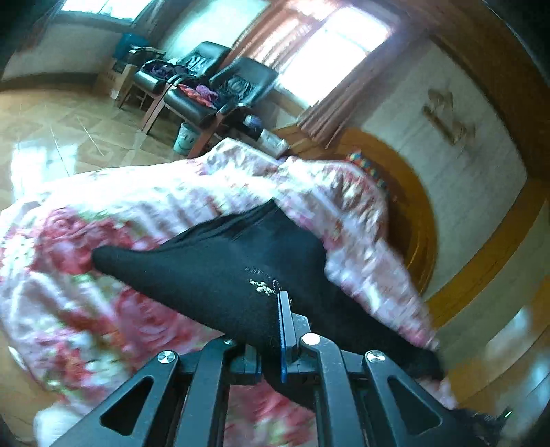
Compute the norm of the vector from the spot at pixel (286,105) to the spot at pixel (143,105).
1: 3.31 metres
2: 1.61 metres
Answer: 2
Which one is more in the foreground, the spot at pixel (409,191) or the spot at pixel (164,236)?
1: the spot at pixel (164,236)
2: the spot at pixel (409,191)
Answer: 1
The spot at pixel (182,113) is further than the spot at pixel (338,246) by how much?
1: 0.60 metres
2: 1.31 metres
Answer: 1
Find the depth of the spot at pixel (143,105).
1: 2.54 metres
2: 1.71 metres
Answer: 2
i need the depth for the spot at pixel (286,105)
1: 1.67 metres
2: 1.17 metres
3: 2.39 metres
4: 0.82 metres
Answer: 1
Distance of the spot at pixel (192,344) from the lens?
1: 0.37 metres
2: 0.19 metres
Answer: 2
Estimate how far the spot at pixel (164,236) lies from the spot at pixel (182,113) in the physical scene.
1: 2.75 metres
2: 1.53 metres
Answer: 2
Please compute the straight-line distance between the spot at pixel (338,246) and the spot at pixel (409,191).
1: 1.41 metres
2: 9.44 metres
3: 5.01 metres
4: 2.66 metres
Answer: 1
